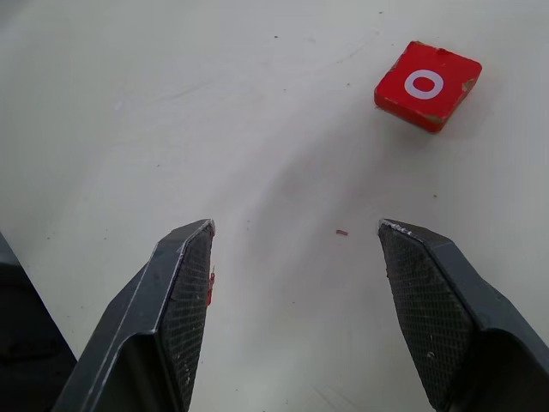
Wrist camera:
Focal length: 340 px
How much more distant from the viewpoint is pixel [221, 67] than pixel [304, 297] in centimetres? Number only. -> 4.8
In three-dimensional space, how far apart are pixel [477, 211] and pixel [84, 197] in centimetres? Number only. -> 18.9
Estimate depth: pixel [204, 239]. [centimetres] Number only. -> 9.0
Find the distance between pixel [84, 197] and the camera. [centimetres] Number only. -> 18.6
